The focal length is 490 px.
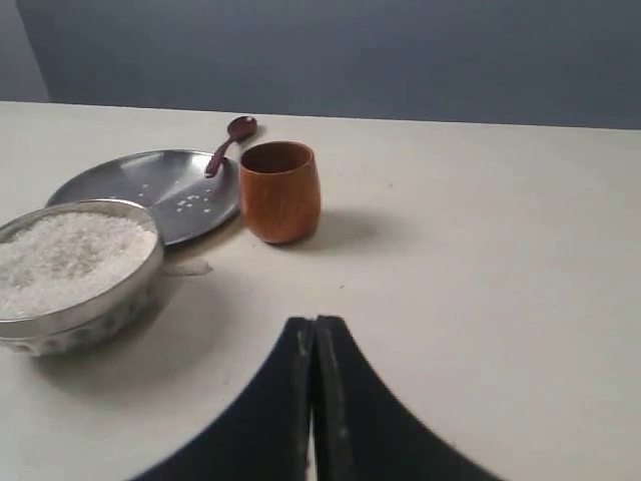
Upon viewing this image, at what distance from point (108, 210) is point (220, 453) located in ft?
1.250

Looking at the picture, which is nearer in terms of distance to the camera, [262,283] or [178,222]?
[262,283]

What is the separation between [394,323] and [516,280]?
11.0 cm

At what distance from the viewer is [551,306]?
370mm

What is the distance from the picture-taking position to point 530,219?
46.3cm

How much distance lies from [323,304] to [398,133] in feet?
1.075

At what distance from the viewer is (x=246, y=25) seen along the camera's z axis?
916mm

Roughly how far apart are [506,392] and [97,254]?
305mm

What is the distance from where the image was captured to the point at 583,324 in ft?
1.159

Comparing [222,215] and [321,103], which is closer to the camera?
[222,215]

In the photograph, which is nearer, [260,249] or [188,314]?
[188,314]

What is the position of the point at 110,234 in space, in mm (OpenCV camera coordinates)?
(-164, 11, 389)

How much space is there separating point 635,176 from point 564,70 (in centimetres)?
35.9

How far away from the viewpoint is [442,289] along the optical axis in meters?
0.391

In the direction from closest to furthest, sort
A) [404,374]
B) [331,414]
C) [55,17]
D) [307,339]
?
[331,414]
[307,339]
[404,374]
[55,17]

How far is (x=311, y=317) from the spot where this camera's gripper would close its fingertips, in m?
0.255

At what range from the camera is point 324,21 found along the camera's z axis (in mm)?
865

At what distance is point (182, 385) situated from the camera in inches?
12.87

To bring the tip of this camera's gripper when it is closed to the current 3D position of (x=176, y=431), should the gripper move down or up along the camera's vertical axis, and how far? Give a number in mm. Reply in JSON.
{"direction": "down", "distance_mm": 95}

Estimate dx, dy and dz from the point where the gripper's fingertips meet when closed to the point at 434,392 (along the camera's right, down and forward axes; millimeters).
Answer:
(73, 76, 192)

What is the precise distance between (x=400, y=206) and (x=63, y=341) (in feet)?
1.035

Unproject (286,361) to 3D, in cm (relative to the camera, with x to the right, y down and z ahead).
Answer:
(-0.6, 2.6, 9.3)

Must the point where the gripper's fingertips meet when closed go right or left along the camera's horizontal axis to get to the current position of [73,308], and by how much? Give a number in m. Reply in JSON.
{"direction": "left", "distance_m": 0.147}

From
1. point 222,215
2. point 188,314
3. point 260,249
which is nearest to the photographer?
point 188,314

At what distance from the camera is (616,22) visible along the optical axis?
0.753m

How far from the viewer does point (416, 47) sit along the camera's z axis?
0.846 meters

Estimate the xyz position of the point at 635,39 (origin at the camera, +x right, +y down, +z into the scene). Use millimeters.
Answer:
(481, -275, 757)
